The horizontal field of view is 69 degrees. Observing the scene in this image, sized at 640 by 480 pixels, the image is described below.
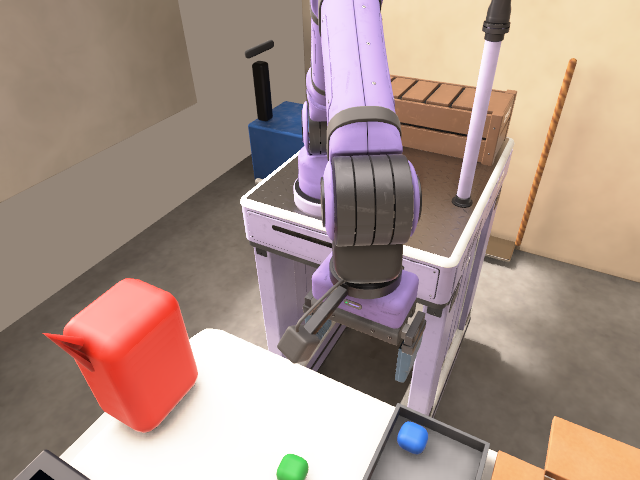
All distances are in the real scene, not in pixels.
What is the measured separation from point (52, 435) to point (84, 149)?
2349 millimetres

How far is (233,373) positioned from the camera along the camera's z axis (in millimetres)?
768

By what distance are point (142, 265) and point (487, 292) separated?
5.865 feet

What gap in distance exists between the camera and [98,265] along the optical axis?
248.1 cm

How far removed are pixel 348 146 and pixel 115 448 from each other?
22.50 inches

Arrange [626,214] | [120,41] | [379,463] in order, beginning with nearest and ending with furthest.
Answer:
[379,463] < [626,214] < [120,41]

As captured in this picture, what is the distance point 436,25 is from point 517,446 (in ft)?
5.783

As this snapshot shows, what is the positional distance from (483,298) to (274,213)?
56.52 inches

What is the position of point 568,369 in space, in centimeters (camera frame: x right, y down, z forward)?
(101.6, 53.0, 188.6)

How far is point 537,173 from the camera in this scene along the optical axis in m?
2.146

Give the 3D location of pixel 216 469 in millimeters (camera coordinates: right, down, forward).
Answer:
(-144, 319, 641)

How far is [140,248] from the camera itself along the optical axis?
259.1 centimetres

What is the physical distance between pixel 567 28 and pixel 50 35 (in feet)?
9.865

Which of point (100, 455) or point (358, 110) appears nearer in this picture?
point (358, 110)

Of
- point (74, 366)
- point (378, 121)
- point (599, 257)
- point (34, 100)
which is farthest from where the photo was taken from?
point (34, 100)

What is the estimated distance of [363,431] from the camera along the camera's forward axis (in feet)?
2.234

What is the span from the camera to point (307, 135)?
1.026 m

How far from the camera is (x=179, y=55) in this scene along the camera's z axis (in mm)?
3989

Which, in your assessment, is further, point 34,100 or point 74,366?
point 34,100

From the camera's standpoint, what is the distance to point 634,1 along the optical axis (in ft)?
5.580

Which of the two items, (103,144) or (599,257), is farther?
(103,144)

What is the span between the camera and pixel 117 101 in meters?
3.570

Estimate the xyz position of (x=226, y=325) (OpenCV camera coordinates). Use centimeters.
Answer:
(-43.0, 39.3, 211.9)
